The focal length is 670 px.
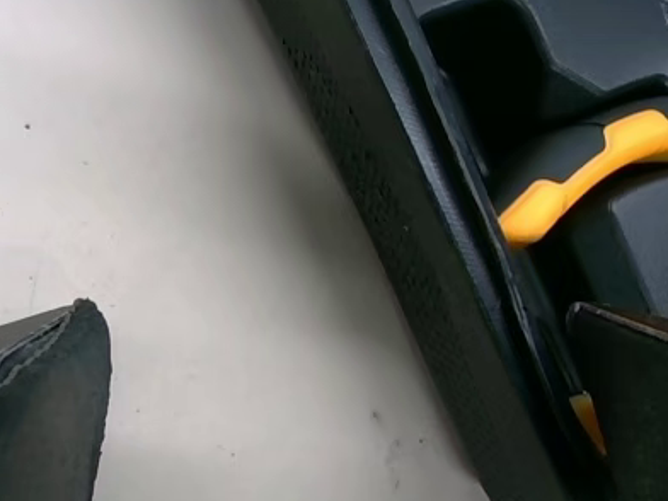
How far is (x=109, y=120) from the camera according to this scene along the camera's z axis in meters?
0.107

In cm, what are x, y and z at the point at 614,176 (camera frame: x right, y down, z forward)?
(4.8, -1.3, 11.7)

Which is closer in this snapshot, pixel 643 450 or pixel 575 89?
pixel 643 450

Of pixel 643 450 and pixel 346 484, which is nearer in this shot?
pixel 643 450

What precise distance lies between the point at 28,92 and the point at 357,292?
6.2cm

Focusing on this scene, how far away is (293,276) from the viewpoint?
0.114m

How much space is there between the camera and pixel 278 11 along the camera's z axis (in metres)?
0.114

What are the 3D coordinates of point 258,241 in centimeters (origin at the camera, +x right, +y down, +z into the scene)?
(-1.3, -0.1, 11.3)

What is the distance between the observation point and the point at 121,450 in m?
0.099

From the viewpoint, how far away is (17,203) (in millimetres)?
100

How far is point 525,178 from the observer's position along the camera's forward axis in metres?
0.104

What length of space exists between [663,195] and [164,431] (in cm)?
9.2

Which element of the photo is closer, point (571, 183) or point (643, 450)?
point (643, 450)

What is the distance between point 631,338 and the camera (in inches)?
3.21

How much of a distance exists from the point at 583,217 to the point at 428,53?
4.1 cm

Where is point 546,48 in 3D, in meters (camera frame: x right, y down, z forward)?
(0.034, -0.032, 0.110)

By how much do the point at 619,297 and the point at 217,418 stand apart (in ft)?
0.227

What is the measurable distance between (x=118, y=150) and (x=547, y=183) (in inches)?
2.63

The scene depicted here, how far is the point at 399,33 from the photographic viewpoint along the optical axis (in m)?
0.092

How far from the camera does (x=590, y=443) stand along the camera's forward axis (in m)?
0.091

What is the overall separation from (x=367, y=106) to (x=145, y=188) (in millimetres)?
38
